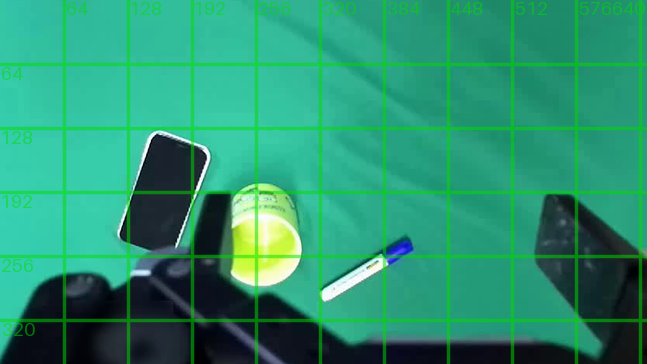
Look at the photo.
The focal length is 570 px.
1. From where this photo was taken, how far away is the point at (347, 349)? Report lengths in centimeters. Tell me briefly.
It's about 8.7 cm away.
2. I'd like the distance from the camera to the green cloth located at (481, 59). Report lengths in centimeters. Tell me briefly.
Its depth is about 66.4 cm.
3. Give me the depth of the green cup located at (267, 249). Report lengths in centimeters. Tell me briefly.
65.9 cm from the camera.
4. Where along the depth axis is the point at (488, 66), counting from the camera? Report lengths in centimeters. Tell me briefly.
That's 66.8 cm.
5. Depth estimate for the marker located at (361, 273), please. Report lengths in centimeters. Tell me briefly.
Depth: 73.5 cm.
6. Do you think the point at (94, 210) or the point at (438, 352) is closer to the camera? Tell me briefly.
The point at (438, 352), by the look of it.
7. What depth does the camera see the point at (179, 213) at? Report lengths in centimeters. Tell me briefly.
Around 69.1 cm.
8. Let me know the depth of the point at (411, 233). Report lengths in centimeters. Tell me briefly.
Close to 73.4 cm.
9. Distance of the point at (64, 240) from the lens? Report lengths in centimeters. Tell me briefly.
I'd estimate 69.2 cm.
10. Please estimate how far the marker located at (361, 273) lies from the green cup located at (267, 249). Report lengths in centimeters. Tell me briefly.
About 14.0 cm.
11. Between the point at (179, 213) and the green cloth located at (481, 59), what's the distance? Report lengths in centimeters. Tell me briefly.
Best guess: 40.1 cm.
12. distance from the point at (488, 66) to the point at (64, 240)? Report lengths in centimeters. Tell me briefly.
That's roughly 55.1 cm.
